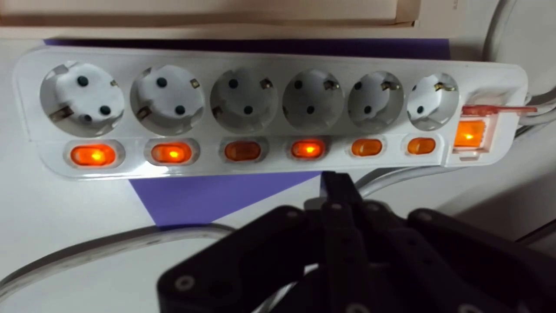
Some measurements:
Query: Could you tell me how far apart point (153, 207) and point (534, 15) really are? (Unit: metres) Leave out the unit.
Result: 0.331
Query: Tell me the distance from the camera to the adapter @ (278, 161). (Unit: metres) Leave out the unit.
Result: 0.205
Query: Point (426, 26) — depth? (Unit: metres) Leave out the unit.
Result: 0.205
Query: Nearer to camera: point (438, 228), or point (114, 84)?
Result: point (438, 228)
Query: What's the depth to point (478, 69)? (Unit: metres) Leave out the unit.
Result: 0.209
Query: Depth reading at point (534, 15)? (Unit: metres) Leave out the unit.
Result: 0.254
